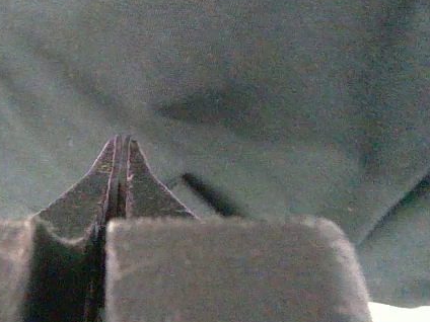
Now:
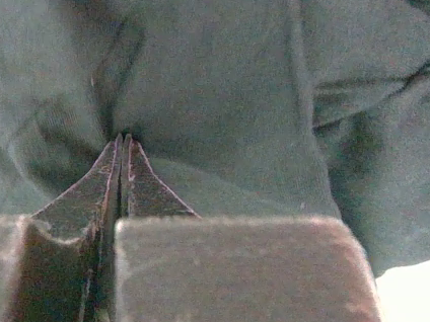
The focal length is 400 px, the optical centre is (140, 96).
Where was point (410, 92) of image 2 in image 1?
out of view
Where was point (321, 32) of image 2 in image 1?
out of view
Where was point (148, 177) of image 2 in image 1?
on the gripper
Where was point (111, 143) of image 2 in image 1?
moved
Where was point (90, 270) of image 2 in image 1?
on the gripper
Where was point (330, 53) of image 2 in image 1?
out of view
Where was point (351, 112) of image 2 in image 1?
out of view
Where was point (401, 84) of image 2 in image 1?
out of view
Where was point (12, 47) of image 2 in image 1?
out of view
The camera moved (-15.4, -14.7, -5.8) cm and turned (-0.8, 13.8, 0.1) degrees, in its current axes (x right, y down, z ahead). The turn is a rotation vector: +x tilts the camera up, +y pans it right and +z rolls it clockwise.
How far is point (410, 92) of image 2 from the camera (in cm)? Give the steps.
Match in image 1: out of view, so can't triangulate
Depth ≈ 12.1 cm
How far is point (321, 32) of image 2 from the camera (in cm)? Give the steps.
Match in image 1: out of view, so can't triangulate
Depth ≈ 11.4 cm
